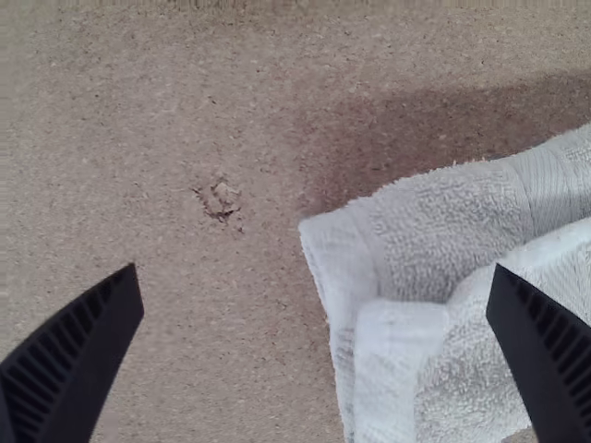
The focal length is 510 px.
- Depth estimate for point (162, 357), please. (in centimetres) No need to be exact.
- 16 centimetres
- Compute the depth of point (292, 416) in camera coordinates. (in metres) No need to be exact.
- 0.17 metres
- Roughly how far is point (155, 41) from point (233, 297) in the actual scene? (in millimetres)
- 89 millimetres
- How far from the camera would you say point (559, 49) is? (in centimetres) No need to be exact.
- 16 centimetres
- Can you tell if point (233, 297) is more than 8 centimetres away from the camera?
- Yes
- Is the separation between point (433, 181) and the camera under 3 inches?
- No
